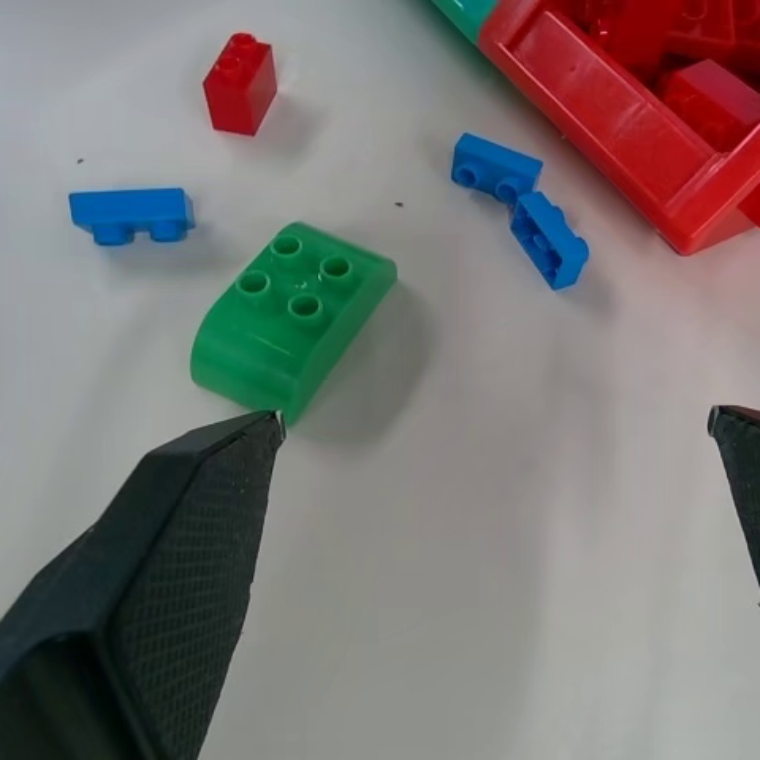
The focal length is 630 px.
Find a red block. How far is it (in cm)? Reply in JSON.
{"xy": [238, 86], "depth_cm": 22.3}
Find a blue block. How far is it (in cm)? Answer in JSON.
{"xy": [111, 214], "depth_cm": 19.0}
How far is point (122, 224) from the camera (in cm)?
19.1
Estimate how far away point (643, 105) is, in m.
0.205
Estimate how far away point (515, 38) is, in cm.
23.3
